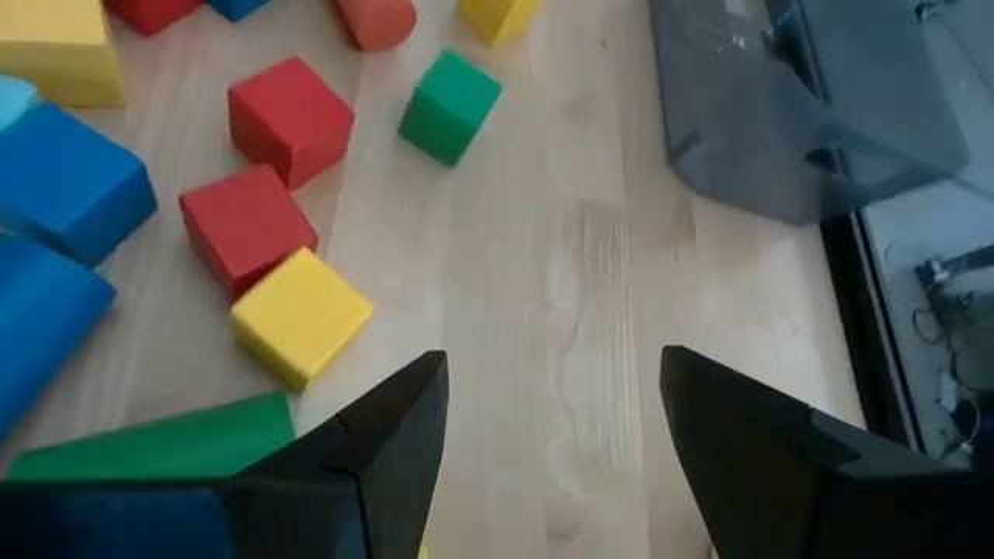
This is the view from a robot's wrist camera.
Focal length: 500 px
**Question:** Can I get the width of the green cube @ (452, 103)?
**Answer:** 3.0 cm.

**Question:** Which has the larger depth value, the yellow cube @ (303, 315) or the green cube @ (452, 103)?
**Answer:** The green cube.

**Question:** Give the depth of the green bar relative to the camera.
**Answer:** 12.7 cm.

